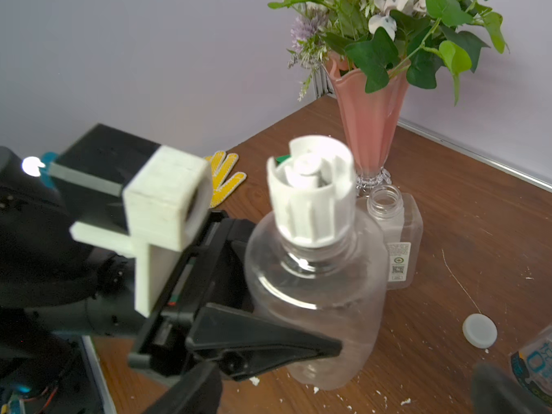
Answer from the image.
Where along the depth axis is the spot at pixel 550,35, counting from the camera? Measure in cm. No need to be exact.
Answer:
Close to 35 cm.
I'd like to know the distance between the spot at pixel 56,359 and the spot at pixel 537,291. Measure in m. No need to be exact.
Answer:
Looks like 0.68 m.
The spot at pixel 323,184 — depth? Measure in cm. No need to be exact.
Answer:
Close to 9 cm.
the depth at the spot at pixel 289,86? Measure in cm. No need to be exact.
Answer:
Looks like 81 cm.
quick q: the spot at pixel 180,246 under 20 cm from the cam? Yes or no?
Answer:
Yes
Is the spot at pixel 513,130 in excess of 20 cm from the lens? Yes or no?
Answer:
Yes
